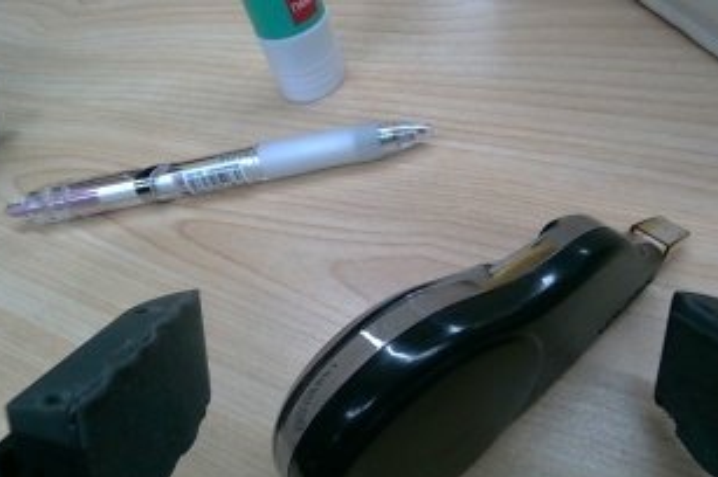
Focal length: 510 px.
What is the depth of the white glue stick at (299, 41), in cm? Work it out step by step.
Real size ≈ 2.4 cm
Opposite edges: (266, 55), (331, 28)
Size in the image = √((331 - 266)² + (55 - 28)²) = 70 px
Distance from the camera = focal length × real size / size in the image = 510 × 2.4 / 70 = 17.5 cm
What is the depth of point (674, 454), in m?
0.10
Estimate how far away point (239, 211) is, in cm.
16.0
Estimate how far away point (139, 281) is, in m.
0.15
